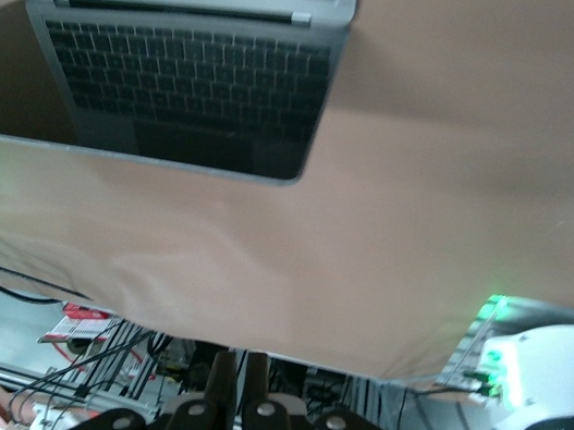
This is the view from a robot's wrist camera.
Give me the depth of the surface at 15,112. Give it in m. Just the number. 0.241
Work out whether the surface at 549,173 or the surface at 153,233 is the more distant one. surface at 153,233
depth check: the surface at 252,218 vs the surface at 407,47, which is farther surface at 252,218
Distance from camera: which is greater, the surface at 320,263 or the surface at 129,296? surface at 129,296
